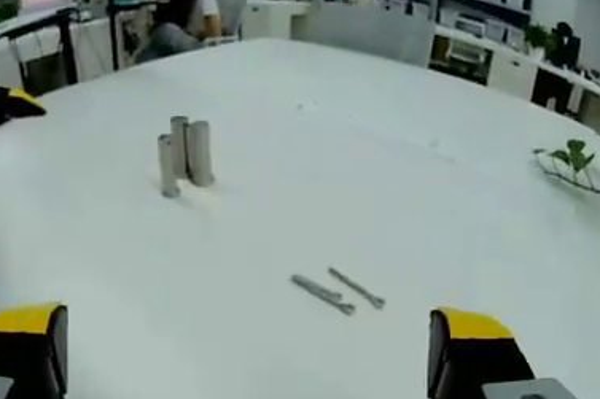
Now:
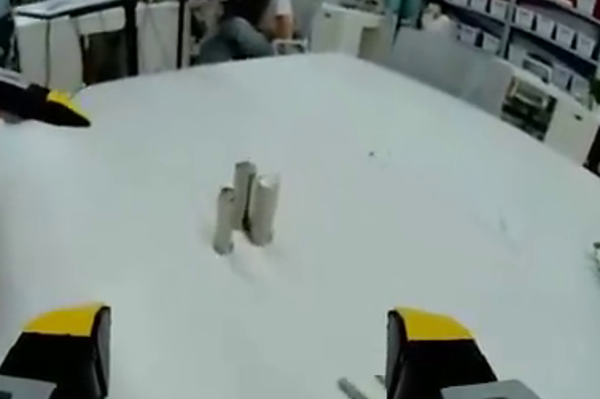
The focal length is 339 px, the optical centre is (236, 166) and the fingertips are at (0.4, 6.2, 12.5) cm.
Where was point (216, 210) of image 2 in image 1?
[158, 161]
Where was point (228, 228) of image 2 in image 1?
[172, 175]
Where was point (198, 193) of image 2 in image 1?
[143, 158]
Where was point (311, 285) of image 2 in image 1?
[253, 209]
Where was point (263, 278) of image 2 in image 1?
[208, 210]
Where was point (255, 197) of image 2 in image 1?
[190, 141]
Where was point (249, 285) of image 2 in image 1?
[196, 216]
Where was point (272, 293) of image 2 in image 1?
[219, 219]
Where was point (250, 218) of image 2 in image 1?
[192, 167]
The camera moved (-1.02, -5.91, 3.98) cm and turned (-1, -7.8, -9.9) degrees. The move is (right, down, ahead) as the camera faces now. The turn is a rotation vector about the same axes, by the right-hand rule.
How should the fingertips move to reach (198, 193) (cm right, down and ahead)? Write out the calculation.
Match in image 1: (143, 158)
Lens distortion: small
Corrected for the turn = (143, 158) rotated by (1, 7.8, 9.9) degrees = (194, 141)
Parallax in y = 141 − 193 = -52 px
Pixels from centre = 141 − 166 = -25 px
Depth = (focal length × move down − pixels from centre × move ahead) ÷ parallax = (339 × (-5.91) − (-25) × 3.98) ÷ (-52) = (-2003.49 − (-99.5)) ÷ (-52) = -1903.99 ÷ (-52) = 36.6 cm
Right of the camera = (x − centre x) × depth ÷ focal length = (198 − 236) × 36.6 ÷ 339 = -4.1 cm
Down from the camera = (y − centre y) × depth ÷ focal length = (193 − 166) × 36.6 ÷ 339 = 2.9 cm
Offset = (right, down, depth) − fingertips = (-4.1, 2.9, 36.6) − (0.4, 6.2, 12.5) = (-4.5, -3.3, 24.1) cm
If I closed now, would that point be between the fingertips? no
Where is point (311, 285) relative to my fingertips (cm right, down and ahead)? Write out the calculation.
Match in image 1: (253, 209)
Lens distortion: too large to triangulate
Depth ≈ 26.4 cm
Right of the camera ≈ 6.2 cm
Down from the camera ≈ 9.9 cm
Offset = (right, down, depth) − fingertips = (6.2, 9.9, 26.4) − (0.4, 6.2, 12.5) = (5.8, 3.7, 13.9) cm
If I closed now, would that point be between the fingertips? no
